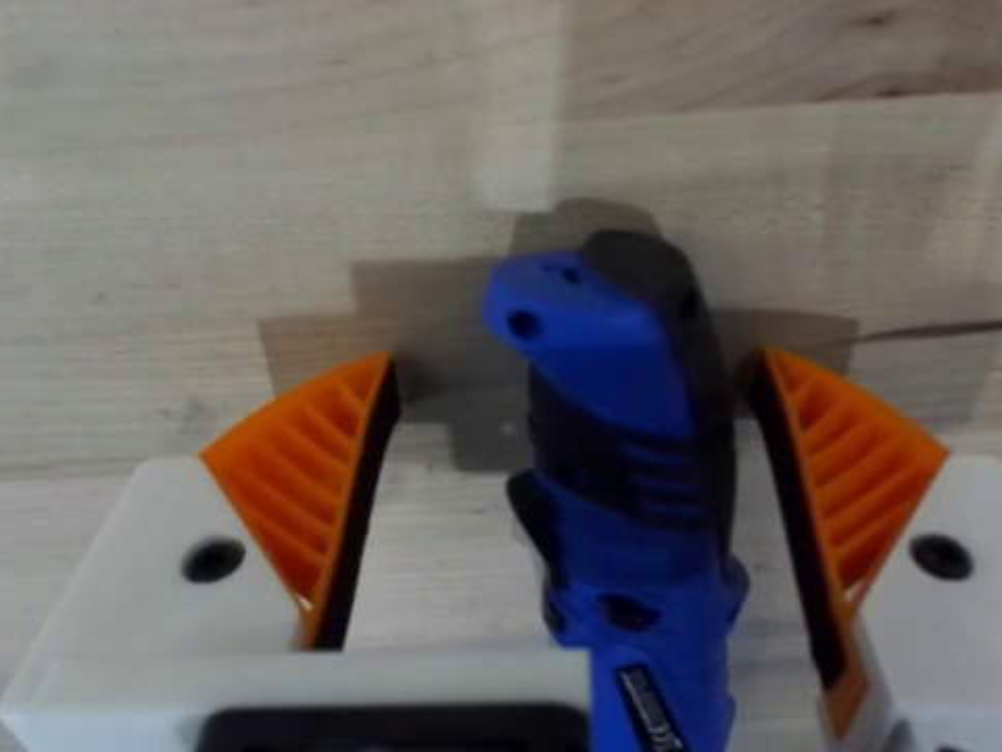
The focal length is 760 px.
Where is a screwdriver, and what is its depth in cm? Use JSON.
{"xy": [625, 502], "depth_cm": 15.9}
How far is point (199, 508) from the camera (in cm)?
13.2
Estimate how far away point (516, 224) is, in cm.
17.7
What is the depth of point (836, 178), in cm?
17.2
